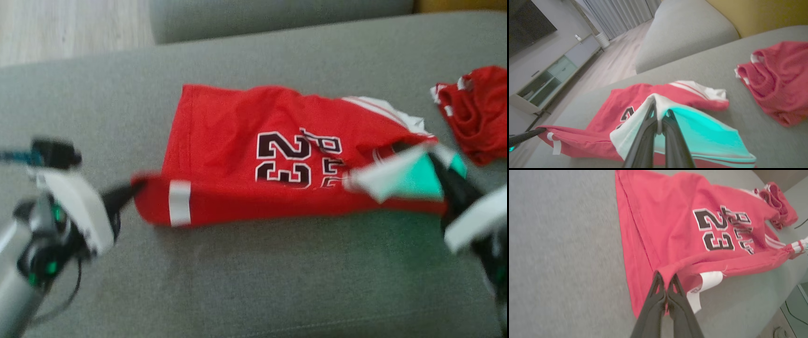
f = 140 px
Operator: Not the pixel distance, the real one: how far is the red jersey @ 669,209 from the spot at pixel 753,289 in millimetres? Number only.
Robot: 235
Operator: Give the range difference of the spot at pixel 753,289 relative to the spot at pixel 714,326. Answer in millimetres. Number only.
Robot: 67
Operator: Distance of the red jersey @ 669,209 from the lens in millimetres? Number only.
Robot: 241
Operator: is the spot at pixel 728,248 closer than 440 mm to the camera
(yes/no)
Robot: yes
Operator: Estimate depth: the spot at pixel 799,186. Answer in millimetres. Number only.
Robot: 742
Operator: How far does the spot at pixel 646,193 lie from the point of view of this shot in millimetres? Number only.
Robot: 247
